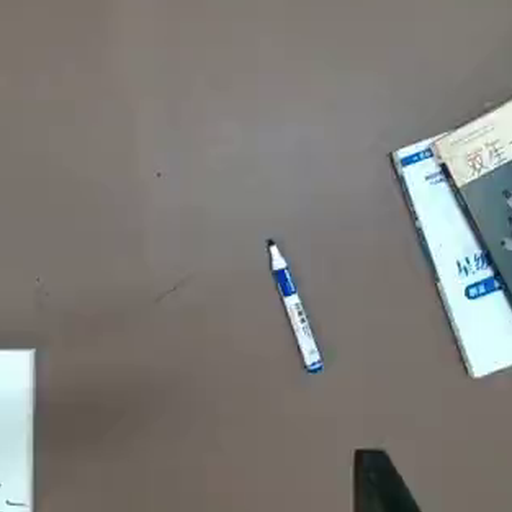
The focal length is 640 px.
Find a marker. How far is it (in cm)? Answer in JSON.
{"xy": [280, 270], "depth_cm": 61.7}
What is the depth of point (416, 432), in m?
0.630
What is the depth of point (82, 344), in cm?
62.2
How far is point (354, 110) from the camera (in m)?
0.628
